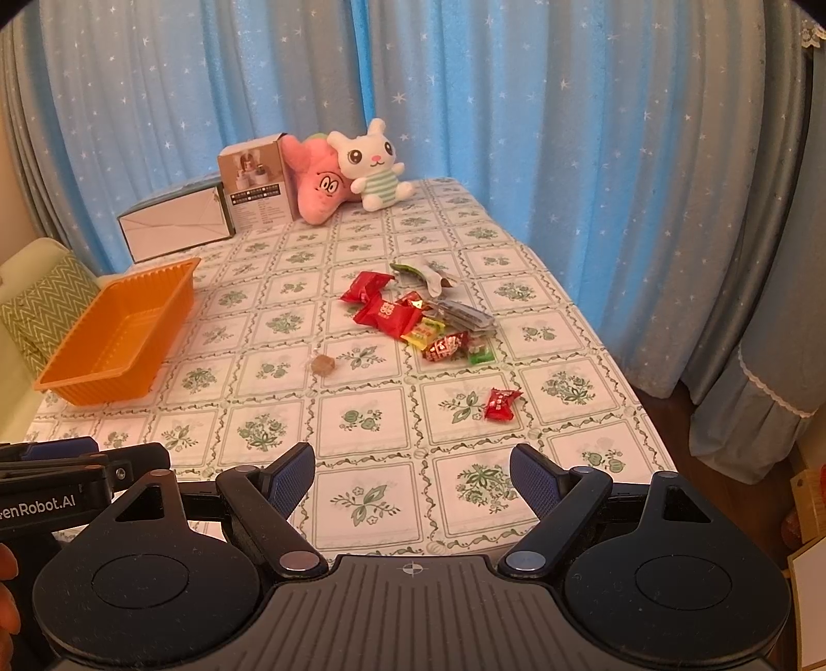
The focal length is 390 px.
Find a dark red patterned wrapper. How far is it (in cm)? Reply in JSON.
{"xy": [497, 409], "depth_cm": 33.9}
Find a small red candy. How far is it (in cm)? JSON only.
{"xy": [394, 320], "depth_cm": 44.3}
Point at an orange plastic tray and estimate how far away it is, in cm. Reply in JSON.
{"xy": [110, 357], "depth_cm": 47.5}
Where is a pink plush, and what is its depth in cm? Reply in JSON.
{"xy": [322, 185], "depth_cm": 72.0}
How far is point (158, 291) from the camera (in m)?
0.547
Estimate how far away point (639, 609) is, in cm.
4.0
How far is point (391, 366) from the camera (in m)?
0.413
